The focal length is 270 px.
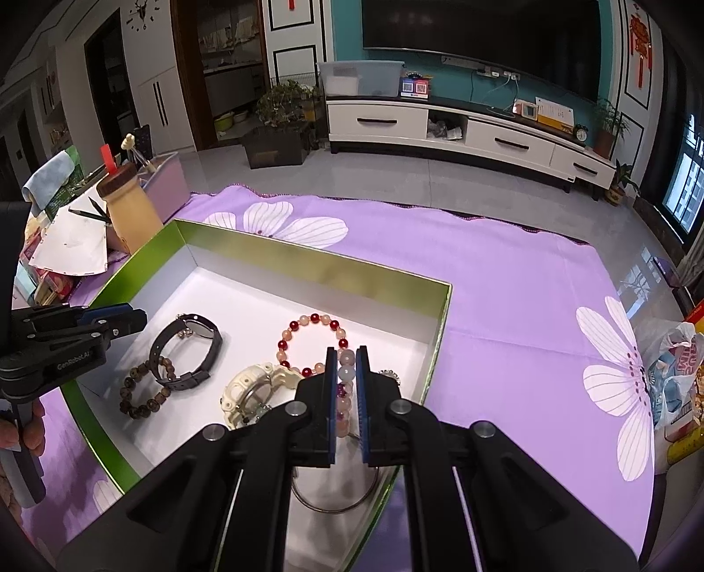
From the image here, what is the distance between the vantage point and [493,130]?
1.229 m

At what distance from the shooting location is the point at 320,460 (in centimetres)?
6.1

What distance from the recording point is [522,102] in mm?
1209

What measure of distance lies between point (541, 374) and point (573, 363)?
45 millimetres

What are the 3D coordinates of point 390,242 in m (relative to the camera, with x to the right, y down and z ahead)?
(0.049, -0.050, 0.307)

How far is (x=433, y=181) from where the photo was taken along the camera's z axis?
1339mm

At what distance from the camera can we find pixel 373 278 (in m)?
0.183

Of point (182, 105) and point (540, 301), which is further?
point (182, 105)

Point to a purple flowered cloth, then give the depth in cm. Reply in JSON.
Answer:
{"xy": [506, 286], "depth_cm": 25.2}

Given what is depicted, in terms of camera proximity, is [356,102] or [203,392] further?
[356,102]

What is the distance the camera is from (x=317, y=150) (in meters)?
1.698

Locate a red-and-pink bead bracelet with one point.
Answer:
[313, 339]

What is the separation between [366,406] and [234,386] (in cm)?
10.9

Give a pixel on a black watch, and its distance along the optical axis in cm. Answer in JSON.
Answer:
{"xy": [185, 352], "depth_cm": 21.4}

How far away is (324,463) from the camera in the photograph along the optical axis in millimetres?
62

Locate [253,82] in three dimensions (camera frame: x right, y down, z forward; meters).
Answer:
(-1.221, -2.624, 2.616)

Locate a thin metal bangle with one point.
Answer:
[335,493]

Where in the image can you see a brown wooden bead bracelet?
(141,392)

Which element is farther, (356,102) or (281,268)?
(356,102)

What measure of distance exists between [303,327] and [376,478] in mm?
136

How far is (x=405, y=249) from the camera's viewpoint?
0.977 ft

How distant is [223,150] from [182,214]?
2.120 m
